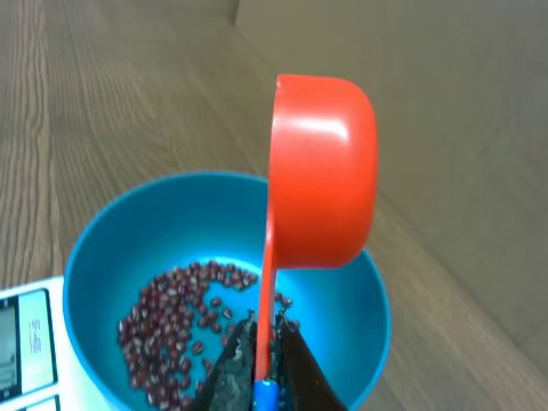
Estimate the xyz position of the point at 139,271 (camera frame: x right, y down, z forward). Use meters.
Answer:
(-0.087, 0.043, 0.241)

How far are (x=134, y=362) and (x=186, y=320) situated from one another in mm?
40

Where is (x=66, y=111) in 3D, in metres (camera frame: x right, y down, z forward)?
(-0.244, -0.111, 0.435)

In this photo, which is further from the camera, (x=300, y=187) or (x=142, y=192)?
(x=142, y=192)

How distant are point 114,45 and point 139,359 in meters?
0.56

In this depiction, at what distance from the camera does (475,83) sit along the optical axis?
0.36 metres

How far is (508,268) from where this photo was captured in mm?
352

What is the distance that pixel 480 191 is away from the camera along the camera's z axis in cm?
37.0

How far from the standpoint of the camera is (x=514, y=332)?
1.157 feet

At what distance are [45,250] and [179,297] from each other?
0.13 m

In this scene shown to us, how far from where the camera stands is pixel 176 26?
74.8cm

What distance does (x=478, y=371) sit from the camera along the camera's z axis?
0.32 meters

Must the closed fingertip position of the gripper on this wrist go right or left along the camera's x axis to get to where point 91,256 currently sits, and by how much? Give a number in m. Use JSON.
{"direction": "left", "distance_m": 0.096}

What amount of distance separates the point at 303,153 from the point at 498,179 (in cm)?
33.1

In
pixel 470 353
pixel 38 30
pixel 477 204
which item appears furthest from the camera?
pixel 38 30

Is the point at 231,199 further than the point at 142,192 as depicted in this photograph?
Yes

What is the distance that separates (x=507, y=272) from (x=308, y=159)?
0.34m

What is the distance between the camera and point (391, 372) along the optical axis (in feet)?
0.97

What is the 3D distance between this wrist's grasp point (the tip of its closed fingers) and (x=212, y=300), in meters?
0.16

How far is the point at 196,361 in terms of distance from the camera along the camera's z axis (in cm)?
21.7

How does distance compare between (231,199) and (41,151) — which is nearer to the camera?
(231,199)

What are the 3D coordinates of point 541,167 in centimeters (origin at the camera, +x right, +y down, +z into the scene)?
(23.3, -3.3, 31.9)

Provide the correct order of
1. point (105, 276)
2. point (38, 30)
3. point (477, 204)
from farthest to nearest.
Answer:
point (38, 30)
point (477, 204)
point (105, 276)

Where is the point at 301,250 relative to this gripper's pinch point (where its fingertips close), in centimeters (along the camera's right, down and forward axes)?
(0.8, -2.2, 1.0)

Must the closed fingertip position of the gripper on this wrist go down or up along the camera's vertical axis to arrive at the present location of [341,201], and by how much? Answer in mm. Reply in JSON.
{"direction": "up", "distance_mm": 35}

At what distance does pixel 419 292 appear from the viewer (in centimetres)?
37.3

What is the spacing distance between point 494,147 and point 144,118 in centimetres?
39.7
